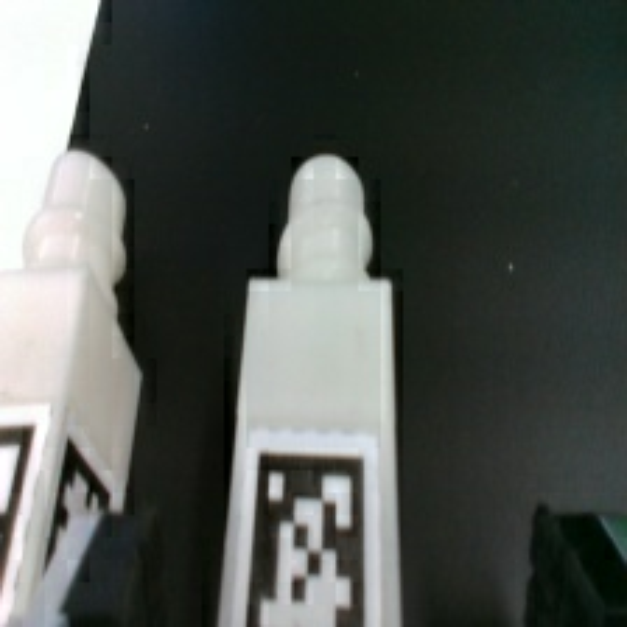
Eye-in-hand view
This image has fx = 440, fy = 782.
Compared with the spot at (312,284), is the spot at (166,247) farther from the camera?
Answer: Yes
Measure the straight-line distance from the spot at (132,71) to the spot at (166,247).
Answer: Roughly 2.0 inches
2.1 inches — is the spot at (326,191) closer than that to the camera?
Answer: No
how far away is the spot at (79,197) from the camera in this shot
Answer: Roughly 4.5 inches
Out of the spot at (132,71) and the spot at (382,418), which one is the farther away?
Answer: The spot at (132,71)
